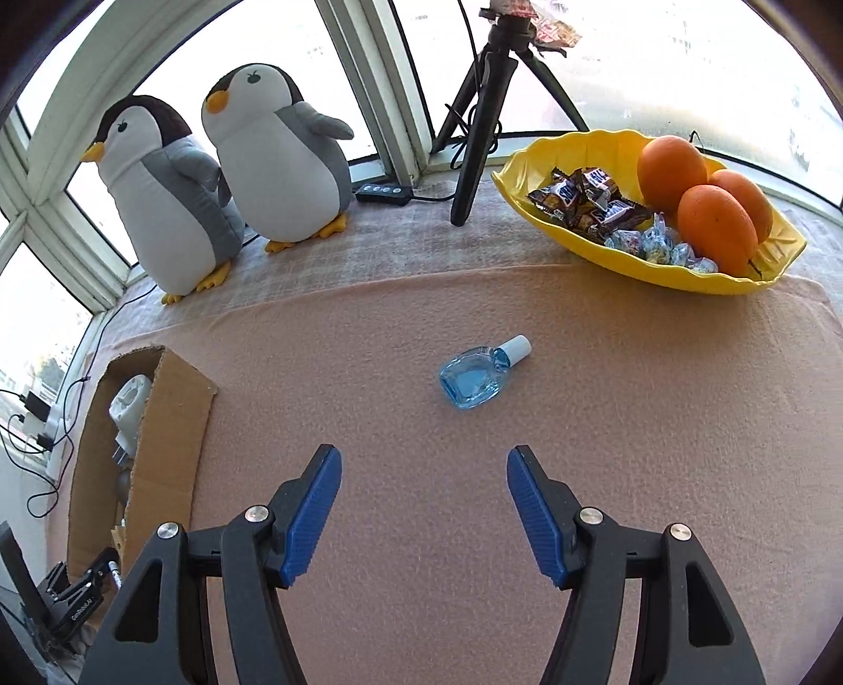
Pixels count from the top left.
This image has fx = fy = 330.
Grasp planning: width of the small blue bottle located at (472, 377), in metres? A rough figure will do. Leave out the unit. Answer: 0.03
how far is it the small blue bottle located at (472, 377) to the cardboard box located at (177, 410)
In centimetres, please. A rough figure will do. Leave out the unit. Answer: 22
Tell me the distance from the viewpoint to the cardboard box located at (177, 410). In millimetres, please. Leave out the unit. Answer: 194
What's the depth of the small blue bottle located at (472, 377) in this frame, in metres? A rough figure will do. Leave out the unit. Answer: 0.18
